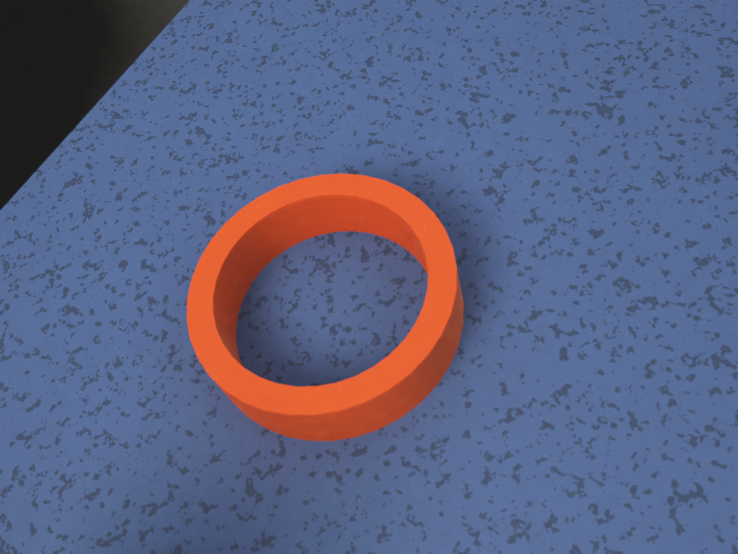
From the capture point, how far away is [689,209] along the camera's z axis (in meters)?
0.291

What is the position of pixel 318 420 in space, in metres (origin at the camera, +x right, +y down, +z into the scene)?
(-0.016, 0.045, 0.255)

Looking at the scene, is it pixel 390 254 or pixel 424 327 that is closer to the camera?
pixel 424 327

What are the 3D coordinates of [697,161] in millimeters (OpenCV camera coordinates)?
(123, -43, 301)

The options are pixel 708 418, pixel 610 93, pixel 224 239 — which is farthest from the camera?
pixel 610 93

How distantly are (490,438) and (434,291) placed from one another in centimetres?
5.1

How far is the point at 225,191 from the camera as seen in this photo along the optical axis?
0.338 m

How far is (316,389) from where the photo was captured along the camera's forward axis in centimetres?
25.6

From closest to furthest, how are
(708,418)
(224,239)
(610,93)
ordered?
1. (708,418)
2. (224,239)
3. (610,93)

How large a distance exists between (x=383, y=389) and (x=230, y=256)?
0.080 meters

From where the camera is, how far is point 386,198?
0.290 m

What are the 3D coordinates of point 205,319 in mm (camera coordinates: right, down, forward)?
(-56, 15, 278)

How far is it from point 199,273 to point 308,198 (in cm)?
4.8

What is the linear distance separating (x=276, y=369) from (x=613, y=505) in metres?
0.122

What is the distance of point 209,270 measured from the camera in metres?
0.289

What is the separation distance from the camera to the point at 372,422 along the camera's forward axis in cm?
26.5

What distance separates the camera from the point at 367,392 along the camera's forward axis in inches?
9.92

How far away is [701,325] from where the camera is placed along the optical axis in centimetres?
26.7

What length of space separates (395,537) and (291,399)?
0.176 feet

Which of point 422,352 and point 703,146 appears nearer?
point 422,352

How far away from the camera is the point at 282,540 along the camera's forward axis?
25.8 centimetres

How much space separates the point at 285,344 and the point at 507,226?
0.093 m
